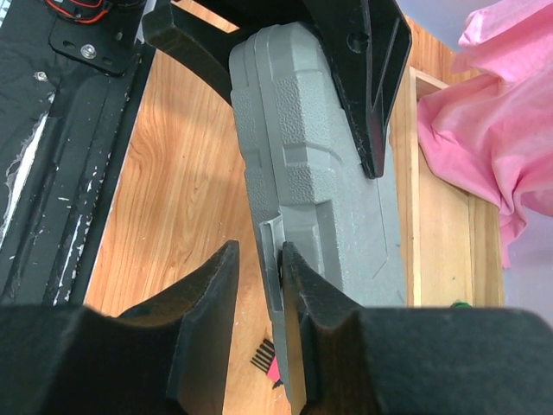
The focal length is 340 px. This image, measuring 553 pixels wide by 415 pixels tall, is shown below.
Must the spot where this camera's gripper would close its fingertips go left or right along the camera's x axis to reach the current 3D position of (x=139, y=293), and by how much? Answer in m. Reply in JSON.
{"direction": "left", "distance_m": 0.129}

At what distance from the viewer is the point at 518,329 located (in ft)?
0.106

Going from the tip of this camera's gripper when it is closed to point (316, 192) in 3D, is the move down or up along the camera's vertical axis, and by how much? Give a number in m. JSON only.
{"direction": "up", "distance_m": 0.025}

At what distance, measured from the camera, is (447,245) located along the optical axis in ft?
1.931

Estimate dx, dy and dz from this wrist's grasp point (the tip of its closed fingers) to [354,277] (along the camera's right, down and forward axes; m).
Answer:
(0.047, 0.017, 0.020)

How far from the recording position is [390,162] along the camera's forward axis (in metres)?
0.216

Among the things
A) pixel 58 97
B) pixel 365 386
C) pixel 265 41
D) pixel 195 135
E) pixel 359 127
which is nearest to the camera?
pixel 365 386

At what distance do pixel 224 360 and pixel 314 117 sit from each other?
99 millimetres

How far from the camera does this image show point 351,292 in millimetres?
164

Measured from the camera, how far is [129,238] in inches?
13.37

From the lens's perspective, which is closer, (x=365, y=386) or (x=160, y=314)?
(x=365, y=386)

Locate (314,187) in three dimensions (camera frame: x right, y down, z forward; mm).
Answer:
(17, -8, 143)

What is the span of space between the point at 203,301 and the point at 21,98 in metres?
0.334

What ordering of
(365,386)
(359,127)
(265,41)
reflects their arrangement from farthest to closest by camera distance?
1. (359,127)
2. (265,41)
3. (365,386)

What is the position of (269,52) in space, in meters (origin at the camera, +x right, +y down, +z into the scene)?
(-0.002, -0.063, 0.137)

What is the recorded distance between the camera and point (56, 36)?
0.324 metres

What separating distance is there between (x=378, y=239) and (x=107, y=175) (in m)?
0.275

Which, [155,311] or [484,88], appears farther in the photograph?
[484,88]

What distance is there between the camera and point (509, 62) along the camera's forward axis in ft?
1.190

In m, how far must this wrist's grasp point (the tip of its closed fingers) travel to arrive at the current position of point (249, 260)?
0.256

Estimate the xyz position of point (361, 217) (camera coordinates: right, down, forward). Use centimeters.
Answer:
(4.6, 0.6, 17.6)

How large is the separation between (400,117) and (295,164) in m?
0.448

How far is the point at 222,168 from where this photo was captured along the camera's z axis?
15.79 inches

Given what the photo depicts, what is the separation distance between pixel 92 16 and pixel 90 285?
0.892 feet

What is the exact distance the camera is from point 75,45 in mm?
332

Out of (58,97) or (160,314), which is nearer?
(160,314)

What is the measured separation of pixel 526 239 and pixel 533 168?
0.561 ft
